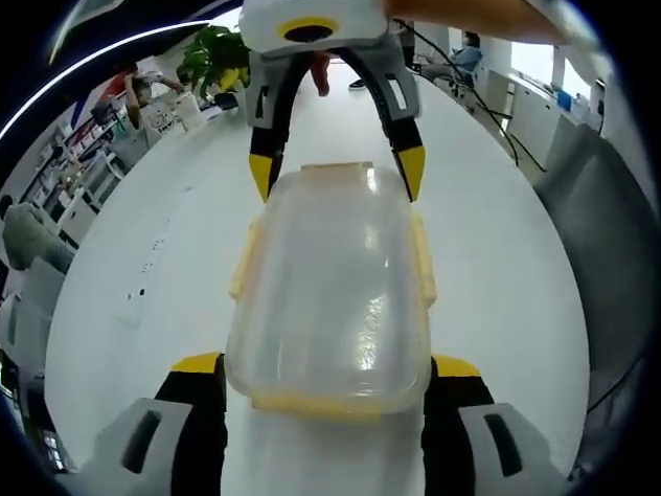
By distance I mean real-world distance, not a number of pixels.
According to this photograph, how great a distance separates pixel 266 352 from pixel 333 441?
99mm

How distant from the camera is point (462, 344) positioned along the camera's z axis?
0.15m

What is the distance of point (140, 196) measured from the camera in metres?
0.40

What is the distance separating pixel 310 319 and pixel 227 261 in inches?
6.31

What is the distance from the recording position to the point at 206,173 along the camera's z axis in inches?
14.15

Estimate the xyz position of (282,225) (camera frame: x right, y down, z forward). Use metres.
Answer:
(-0.031, -0.015, 0.143)

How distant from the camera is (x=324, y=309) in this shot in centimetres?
11.1

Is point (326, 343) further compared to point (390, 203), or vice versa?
point (390, 203)

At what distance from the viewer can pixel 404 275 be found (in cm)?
11.5

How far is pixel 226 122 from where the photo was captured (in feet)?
1.77

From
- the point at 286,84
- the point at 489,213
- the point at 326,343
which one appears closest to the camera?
the point at 326,343

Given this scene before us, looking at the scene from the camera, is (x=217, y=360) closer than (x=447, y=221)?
Yes

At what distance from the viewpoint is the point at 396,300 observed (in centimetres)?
10.8

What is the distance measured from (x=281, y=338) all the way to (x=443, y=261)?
16.5 cm

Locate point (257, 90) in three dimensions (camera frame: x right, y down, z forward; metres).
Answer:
(-0.052, -0.114, 0.124)

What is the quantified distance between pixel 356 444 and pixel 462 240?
214 mm

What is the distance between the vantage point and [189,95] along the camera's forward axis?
1.691ft

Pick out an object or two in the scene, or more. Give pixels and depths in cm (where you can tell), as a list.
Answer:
- white counter (142, 268): 24.7 cm
- clear plastic food container (328, 294)
